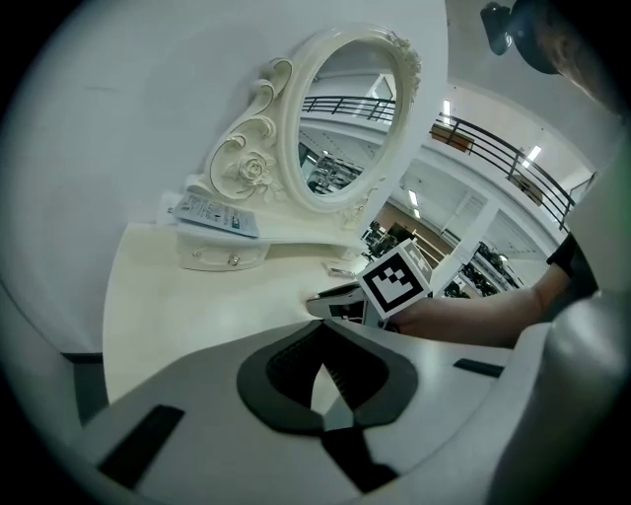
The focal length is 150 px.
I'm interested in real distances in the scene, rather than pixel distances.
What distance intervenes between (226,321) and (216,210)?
194mm

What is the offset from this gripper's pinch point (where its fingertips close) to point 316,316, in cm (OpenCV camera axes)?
(-0.7, 6.1, 13.2)

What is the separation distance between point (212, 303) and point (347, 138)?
15.126 ft

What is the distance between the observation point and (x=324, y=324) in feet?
0.32

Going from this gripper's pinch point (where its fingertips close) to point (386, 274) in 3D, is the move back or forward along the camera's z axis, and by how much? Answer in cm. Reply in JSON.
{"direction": "forward", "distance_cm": 5.1}

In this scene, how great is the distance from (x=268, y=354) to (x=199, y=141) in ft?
1.22

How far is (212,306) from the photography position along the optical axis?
0.20 meters

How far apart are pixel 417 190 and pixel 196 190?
16.037 feet

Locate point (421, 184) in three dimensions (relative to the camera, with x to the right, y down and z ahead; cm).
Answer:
(271.3, -166.6, 320.7)

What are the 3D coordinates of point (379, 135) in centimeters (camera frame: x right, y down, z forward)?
(141.1, -256.5, 272.9)

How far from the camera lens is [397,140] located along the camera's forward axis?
516 mm

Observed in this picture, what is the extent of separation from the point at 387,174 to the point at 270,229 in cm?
62.0

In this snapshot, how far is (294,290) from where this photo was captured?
0.34m

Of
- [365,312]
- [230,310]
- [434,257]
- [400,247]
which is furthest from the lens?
[434,257]

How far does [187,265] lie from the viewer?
217 mm

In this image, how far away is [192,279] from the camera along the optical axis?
0.702 ft

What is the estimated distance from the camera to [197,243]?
0.666 feet

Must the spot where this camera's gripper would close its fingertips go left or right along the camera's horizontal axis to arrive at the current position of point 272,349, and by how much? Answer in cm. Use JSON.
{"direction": "left", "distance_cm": 3.0}

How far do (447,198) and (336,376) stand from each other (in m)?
4.32

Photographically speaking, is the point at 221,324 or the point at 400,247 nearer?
the point at 400,247

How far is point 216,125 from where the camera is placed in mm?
211

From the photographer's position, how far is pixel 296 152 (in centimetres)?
31.6

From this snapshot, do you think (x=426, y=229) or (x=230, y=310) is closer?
(x=230, y=310)

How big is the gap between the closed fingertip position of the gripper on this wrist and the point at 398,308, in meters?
0.10

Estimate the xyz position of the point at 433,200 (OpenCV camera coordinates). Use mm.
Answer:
(3273, -1363, 3437)

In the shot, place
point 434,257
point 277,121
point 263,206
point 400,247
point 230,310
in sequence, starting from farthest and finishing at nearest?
point 434,257
point 263,206
point 277,121
point 230,310
point 400,247

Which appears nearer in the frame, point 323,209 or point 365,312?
point 365,312
